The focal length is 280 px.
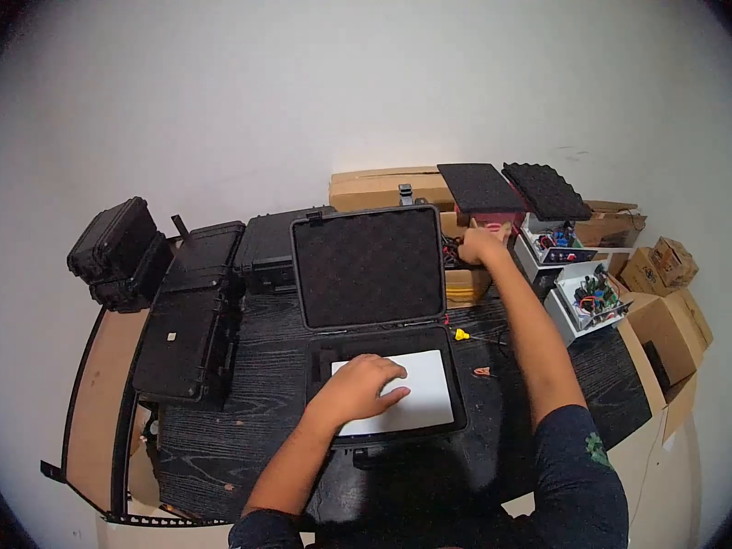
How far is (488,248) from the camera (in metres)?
0.471

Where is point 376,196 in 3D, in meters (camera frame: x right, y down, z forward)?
(0.037, -0.266, 0.937)

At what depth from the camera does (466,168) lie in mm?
772

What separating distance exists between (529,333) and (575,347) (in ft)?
1.022

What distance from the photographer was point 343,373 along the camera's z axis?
397mm

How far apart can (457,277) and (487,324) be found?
0.508 feet

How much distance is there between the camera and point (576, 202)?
24.88 inches

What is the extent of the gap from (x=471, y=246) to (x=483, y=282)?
0.366ft

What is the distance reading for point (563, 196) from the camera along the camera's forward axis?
0.651 meters

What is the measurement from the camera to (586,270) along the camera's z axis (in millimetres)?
776

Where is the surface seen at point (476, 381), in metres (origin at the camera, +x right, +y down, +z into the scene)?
(0.230, 0.226, 0.526)

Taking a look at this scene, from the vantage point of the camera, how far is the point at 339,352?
52.0 centimetres

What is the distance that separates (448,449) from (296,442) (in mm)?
286

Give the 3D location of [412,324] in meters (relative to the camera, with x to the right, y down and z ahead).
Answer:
(0.089, 0.096, 0.528)

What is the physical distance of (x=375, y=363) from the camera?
16.15 inches

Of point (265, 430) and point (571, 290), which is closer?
point (265, 430)

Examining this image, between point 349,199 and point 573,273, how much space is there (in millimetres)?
837

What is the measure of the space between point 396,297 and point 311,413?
0.860ft

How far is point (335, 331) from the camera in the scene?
0.529 m
